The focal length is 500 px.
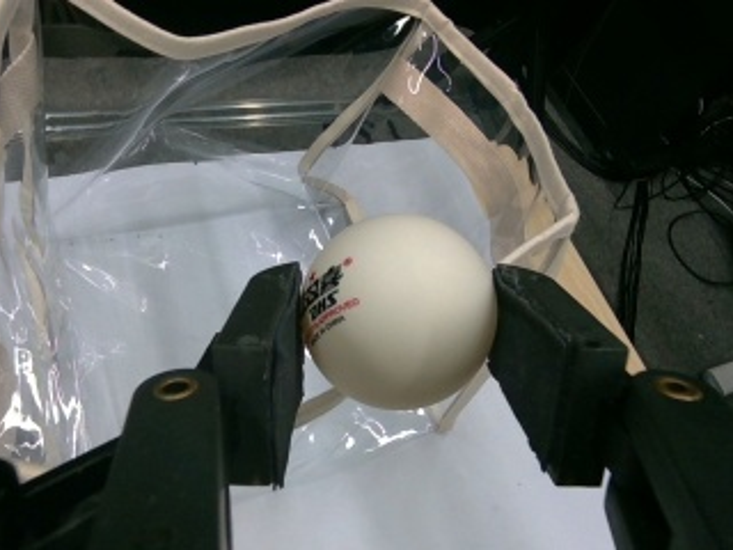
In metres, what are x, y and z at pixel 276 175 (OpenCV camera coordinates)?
(-0.077, -0.084, 0.420)

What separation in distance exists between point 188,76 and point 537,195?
7.01 inches

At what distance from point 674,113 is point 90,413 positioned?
1518 mm

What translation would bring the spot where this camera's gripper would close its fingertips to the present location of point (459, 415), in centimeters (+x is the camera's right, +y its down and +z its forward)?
(6.1, 9.7, 25.4)

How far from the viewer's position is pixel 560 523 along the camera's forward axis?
0.35 meters

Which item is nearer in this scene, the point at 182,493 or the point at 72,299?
the point at 182,493

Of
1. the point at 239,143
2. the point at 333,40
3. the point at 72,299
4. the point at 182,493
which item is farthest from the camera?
the point at 239,143

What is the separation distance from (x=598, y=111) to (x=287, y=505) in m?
1.51

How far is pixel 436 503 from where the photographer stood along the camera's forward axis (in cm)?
33.1

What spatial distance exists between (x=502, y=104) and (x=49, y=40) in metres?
0.23

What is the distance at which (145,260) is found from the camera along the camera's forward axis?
0.36 meters

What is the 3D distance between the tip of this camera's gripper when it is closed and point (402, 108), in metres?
0.24

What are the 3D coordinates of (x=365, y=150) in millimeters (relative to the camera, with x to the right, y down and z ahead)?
(-1, -116, 465)

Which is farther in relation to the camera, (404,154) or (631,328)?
(631,328)

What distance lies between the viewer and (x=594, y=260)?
1.36m

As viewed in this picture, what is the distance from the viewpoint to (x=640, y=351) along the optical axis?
1244mm

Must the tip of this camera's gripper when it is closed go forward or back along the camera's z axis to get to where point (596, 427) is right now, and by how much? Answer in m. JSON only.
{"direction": "back", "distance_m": 0.041}

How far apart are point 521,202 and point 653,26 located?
128.5cm

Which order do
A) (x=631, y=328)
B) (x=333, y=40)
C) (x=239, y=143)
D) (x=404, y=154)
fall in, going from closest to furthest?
(x=333, y=40) → (x=239, y=143) → (x=404, y=154) → (x=631, y=328)

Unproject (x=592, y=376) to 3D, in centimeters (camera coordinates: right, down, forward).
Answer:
(3.1, 1.4, 6.9)

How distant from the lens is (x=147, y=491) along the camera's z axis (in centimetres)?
5.0

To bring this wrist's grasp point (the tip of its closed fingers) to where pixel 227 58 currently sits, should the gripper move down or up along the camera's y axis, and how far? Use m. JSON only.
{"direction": "up", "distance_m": 0.116}

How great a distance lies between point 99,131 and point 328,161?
0.519 ft

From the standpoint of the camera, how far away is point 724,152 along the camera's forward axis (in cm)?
163.1

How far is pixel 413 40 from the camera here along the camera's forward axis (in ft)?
1.01

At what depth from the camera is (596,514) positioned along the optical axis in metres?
0.36

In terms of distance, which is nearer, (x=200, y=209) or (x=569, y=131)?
(x=200, y=209)
